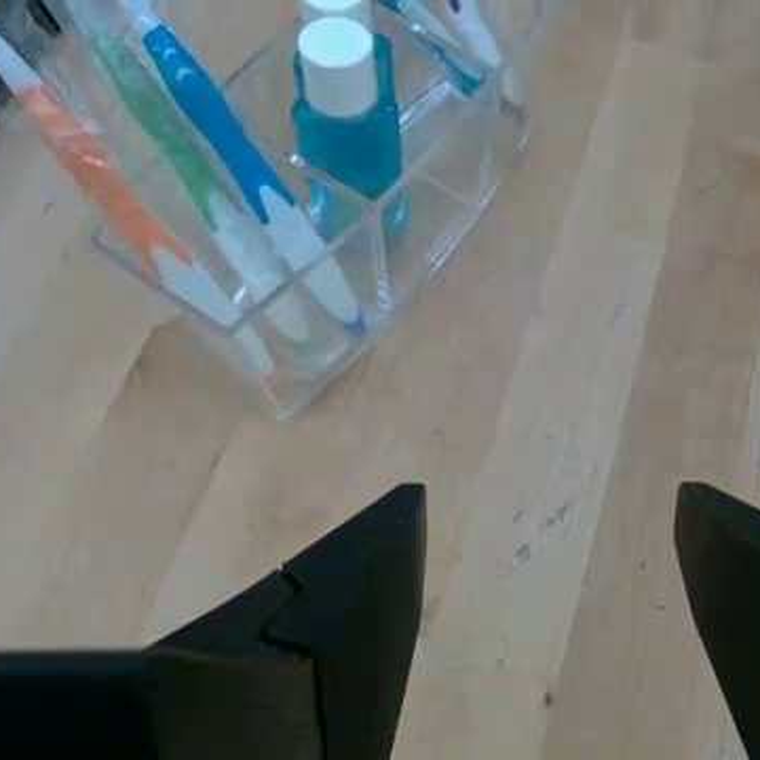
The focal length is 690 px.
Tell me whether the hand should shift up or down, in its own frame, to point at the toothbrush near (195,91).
For pointing at the toothbrush near (195,91), the required vertical shift in the gripper's frame is up.
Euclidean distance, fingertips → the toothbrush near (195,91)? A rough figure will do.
Close to 16 centimetres.
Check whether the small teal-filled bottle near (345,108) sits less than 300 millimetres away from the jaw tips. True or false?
True
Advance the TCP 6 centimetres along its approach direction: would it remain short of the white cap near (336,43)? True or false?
True
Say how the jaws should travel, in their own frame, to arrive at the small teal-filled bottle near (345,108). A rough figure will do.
The gripper should go 5 centimetres to the left, 6 centimetres up and 14 centimetres forward.
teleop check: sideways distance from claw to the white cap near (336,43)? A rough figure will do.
About 6 centimetres to the left.
